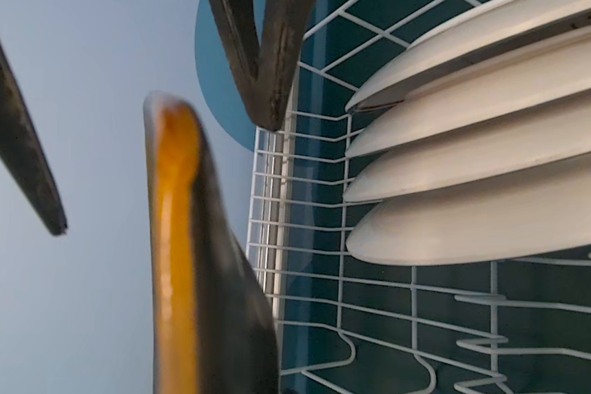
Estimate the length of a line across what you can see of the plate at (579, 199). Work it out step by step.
True size ≈ 2.8 cm
Edges: (570, 159), (590, 243)
Apparent size = √((590 - 570)² + (243 - 159)²) = 86 px
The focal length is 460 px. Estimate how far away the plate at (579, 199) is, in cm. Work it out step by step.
Distance = focal length × true size / apparent size = 460 × 2.8 / 86 = 15.0 cm
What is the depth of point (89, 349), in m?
0.492
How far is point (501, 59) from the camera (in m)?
0.188
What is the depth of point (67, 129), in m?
0.520
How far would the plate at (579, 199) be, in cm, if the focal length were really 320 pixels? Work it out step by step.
Distance = focal length × true size / apparent size = 320 × 2.8 / 86 = 10.4 cm
